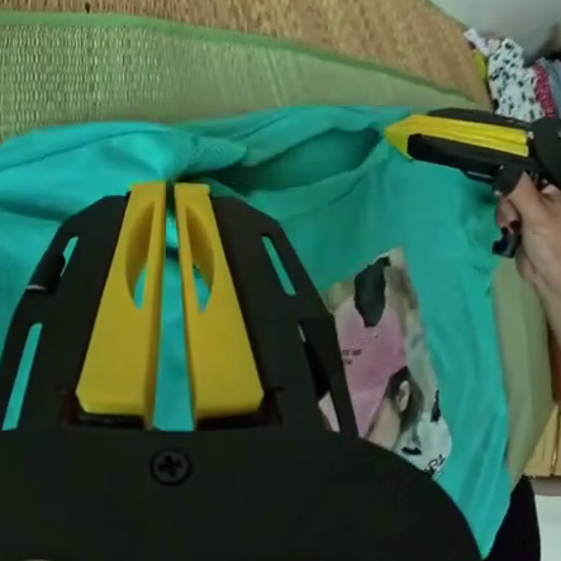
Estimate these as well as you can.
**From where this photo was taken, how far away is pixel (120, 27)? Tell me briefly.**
Pixel (120, 27) appears at a camera distance of 245 millimeters.

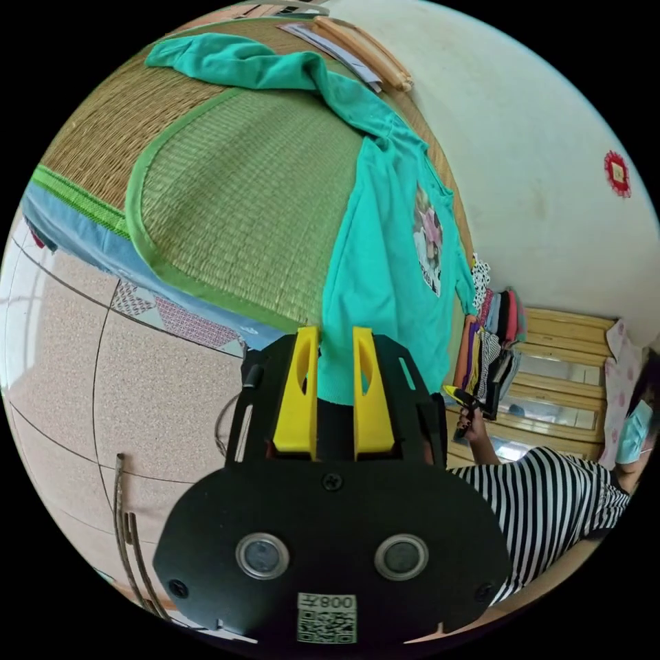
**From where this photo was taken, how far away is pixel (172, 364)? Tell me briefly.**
Pixel (172, 364) appears at a camera distance of 630 millimeters.

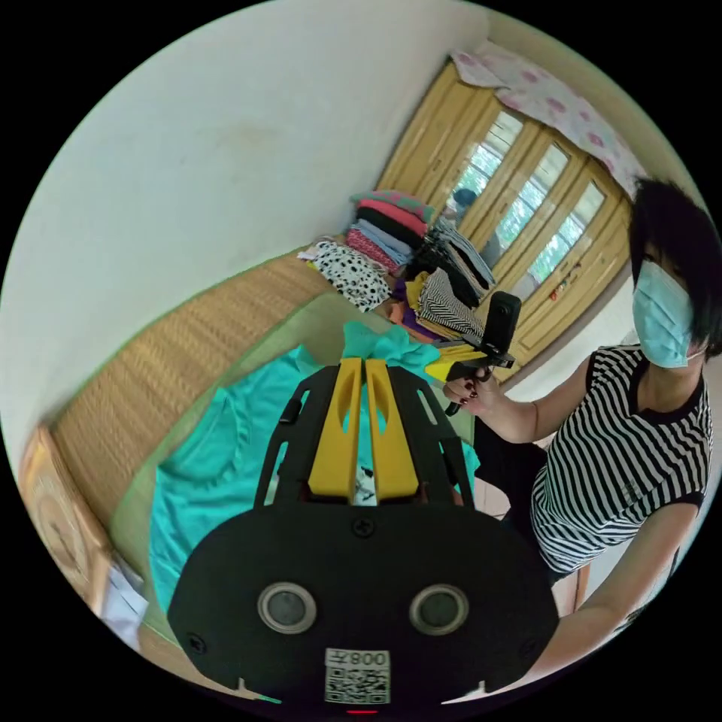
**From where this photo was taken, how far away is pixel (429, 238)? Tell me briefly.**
Pixel (429, 238) appears at a camera distance of 1296 millimeters.

